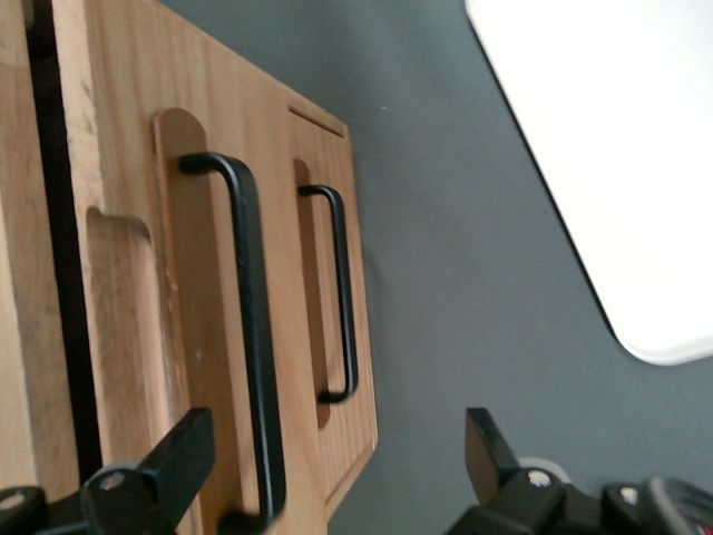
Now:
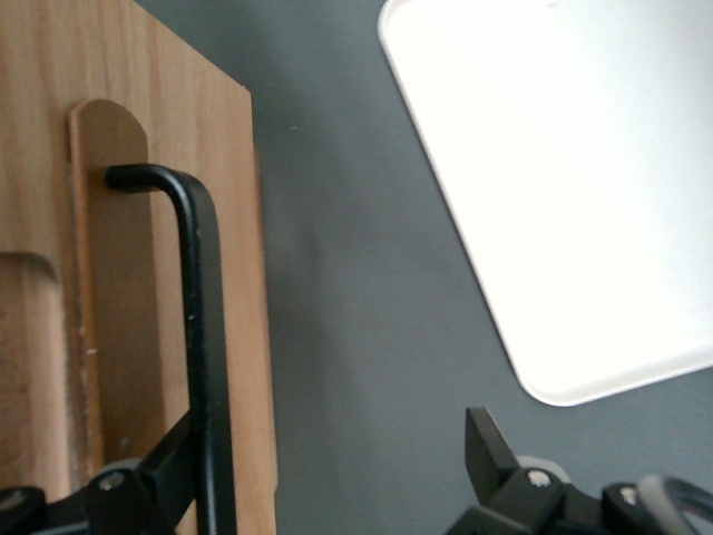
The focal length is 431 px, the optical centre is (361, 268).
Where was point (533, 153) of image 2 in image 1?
[627, 114]
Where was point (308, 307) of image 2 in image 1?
[402, 275]
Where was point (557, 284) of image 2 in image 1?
[655, 244]
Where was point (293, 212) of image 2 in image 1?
[386, 187]
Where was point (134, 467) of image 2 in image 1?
on the gripper
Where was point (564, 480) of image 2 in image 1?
on the gripper
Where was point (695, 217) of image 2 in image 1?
out of view
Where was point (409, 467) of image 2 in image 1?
[504, 424]
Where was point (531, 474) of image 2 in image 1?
on the gripper
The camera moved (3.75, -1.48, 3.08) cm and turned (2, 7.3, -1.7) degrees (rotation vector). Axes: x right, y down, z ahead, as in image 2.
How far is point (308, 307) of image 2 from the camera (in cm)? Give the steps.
Match in image 1: (402, 275)
Lens distortion: small
Corrected for the turn = (402, 275) rotated by (-2, -7.3, 1.7) degrees = (347, 290)
Disparity in x = 347 − 308 = 39 px
Pixels from centre = 347 − 361 = -14 px
Depth = (focal length × move right − pixels from centre × move ahead) ÷ disparity = (431 × 3.75 − (-14) × 3.08) ÷ 39 = (1616.25 − (-43.12)) ÷ 39 = 1659.37 ÷ 39 = 42.5 cm
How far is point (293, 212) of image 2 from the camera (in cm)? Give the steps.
Match in image 1: (386, 187)
Lens distortion: small
Corrected for the turn = (386, 187) rotated by (-2, -7.3, 1.7) degrees = (333, 202)
Disparity in x = 333 − 293 = 40 px
Pixels from centre = 333 − 361 = -28 px
Depth = (focal length × move right − pixels from centre × move ahead) ÷ disparity = (431 × 3.75 − (-28) × 3.08) ÷ 40 = (1616.25 − (-86.24)) ÷ 40 = 1702.49 ÷ 40 = 42.6 cm
